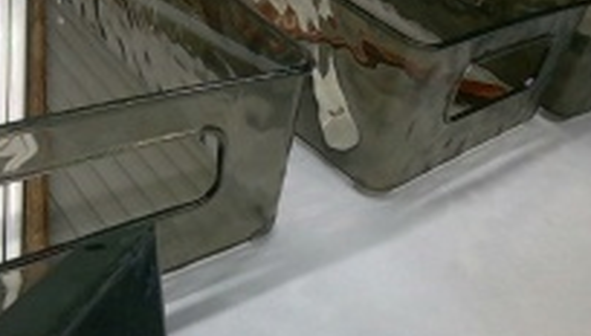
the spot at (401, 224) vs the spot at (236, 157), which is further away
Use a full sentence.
Comparing the spot at (401, 224) with the spot at (236, 157), the object at greater depth is the spot at (401, 224).
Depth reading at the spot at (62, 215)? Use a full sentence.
The camera is separated from the spot at (62, 215) by 24.0 centimetres.
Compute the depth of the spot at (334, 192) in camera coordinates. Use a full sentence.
Seen from the camera, the spot at (334, 192) lies at a depth of 28.4 centimetres.
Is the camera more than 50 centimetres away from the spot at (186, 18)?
No
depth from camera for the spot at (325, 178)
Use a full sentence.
In this image, the depth of the spot at (325, 178) is roughly 29.0 centimetres.
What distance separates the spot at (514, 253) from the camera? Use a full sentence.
Relative to the camera, the spot at (514, 253) sits at a depth of 27.1 centimetres.
